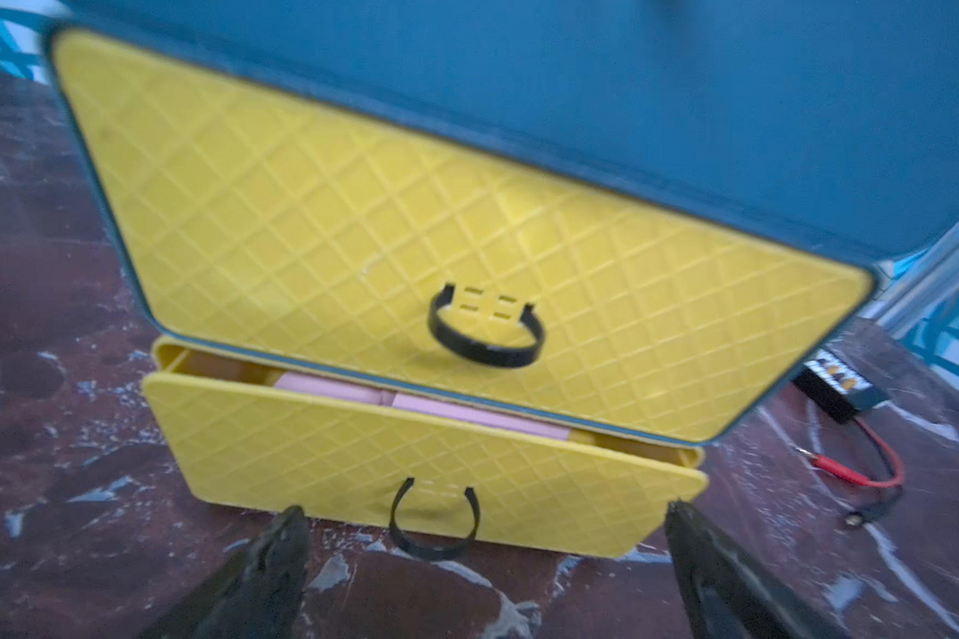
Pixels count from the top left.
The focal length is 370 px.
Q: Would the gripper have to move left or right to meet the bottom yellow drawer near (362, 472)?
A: Left
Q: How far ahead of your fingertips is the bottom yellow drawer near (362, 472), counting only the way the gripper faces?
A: 2.9cm
